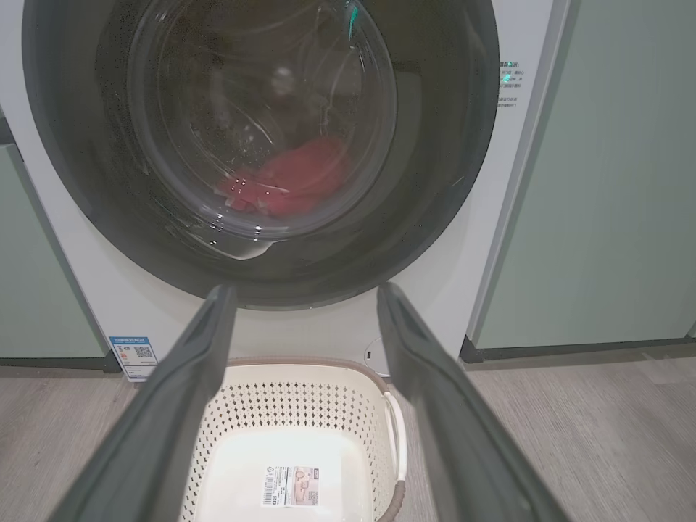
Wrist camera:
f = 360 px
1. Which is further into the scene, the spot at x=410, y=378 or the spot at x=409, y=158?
spot at x=409, y=158
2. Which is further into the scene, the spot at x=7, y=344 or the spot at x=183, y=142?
spot at x=7, y=344
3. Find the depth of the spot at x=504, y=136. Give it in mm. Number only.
448
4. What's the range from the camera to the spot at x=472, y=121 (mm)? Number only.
395
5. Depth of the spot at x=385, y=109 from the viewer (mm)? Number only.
420
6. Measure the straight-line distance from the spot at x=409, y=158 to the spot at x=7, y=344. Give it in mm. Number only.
768
